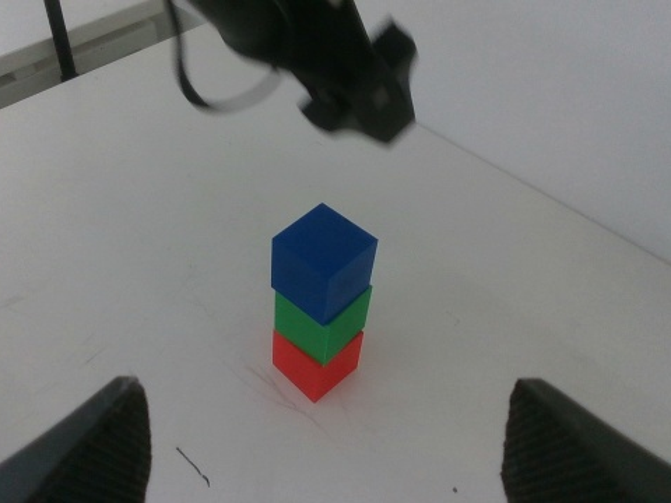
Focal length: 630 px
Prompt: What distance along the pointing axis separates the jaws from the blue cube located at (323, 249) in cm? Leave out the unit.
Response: 27.9

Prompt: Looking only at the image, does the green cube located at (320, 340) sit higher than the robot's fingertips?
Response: yes

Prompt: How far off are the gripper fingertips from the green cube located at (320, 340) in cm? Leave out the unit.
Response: 32.5

